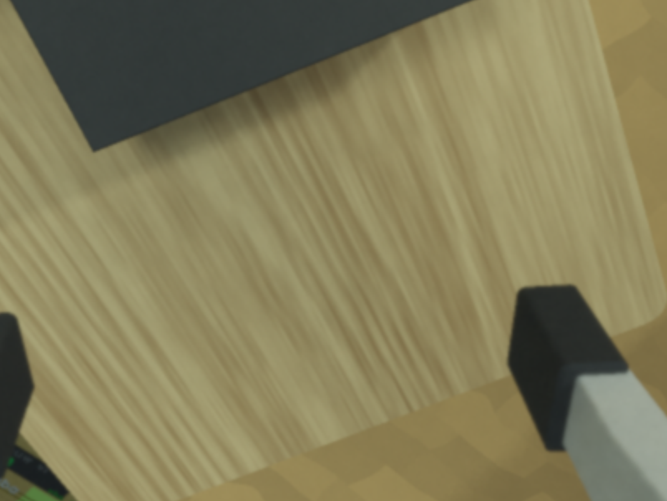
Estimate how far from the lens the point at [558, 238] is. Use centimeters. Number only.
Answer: 29.0
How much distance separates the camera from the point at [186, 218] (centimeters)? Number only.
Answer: 27.2
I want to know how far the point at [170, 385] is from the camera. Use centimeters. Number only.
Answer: 30.5
